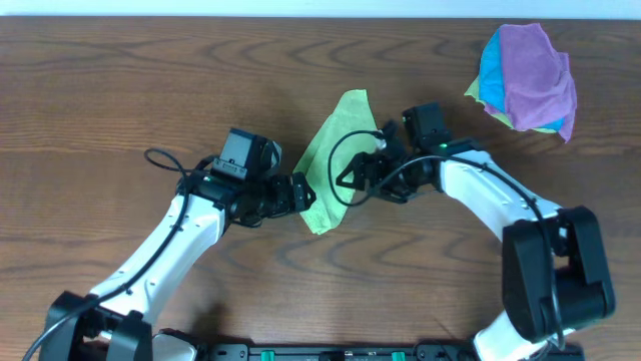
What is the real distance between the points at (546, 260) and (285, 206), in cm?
39.5
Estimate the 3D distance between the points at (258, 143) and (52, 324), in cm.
34.4
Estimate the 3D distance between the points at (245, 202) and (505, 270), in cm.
34.0
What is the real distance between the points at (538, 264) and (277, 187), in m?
0.41
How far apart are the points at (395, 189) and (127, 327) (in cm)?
49.6
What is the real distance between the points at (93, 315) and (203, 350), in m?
0.31
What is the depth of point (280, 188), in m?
0.74
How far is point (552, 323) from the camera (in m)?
0.46
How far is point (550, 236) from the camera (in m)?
0.49
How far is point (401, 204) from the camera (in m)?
0.84
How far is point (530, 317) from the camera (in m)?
0.46
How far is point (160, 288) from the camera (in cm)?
46.4
